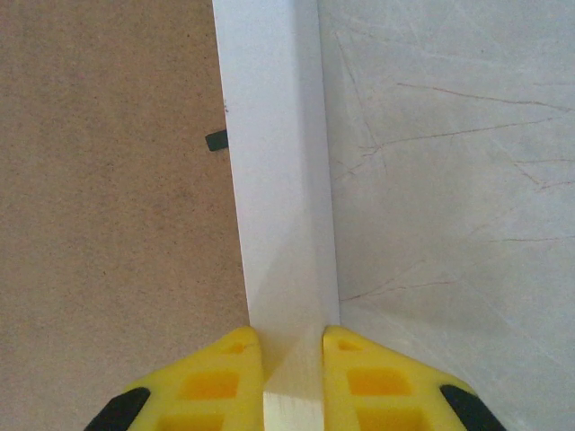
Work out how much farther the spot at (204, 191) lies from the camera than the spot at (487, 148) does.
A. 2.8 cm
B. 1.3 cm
A.
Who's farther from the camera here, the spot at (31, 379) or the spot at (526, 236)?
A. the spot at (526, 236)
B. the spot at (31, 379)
B.
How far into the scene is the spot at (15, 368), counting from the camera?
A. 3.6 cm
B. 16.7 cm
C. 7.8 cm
B.
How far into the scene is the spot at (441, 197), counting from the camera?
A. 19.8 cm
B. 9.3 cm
B.
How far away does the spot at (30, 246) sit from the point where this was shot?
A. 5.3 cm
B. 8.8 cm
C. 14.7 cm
C.
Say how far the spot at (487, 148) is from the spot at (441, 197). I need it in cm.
1.6 cm
